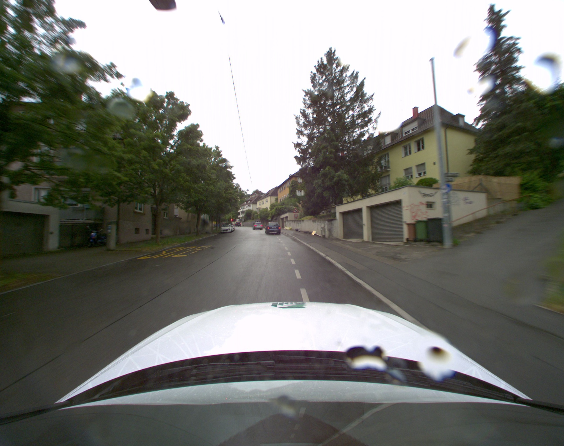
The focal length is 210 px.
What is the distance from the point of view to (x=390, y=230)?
12341 millimetres

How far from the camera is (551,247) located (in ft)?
13.2

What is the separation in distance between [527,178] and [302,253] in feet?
49.6

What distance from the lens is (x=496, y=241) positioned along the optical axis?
7683mm

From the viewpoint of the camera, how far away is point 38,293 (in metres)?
5.29

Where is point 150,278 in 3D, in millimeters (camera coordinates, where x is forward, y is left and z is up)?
(6044, 3886, -1598)

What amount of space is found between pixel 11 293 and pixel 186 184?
14.3 meters

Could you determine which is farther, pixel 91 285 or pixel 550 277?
pixel 91 285

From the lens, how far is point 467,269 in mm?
5582

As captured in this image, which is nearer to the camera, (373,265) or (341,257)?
(373,265)

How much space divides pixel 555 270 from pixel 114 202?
18133mm

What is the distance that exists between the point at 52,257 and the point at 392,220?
17.6 meters

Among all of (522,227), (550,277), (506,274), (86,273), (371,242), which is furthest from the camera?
(371,242)

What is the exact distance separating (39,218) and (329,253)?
16.1 m

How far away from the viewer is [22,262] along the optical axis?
8689mm

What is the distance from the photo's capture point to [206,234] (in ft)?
92.8

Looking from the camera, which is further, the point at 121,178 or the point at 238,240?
the point at 238,240

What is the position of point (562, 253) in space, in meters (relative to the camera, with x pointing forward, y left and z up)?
(3.96, -5.19, -0.58)

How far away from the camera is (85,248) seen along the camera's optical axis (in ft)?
43.4

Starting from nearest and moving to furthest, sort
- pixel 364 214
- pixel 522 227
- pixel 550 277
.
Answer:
pixel 550 277, pixel 522 227, pixel 364 214

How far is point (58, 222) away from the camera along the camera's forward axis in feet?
41.6

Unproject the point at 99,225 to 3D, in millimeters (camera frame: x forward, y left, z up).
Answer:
(15587, 13806, -270)

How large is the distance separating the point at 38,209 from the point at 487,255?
20481 millimetres
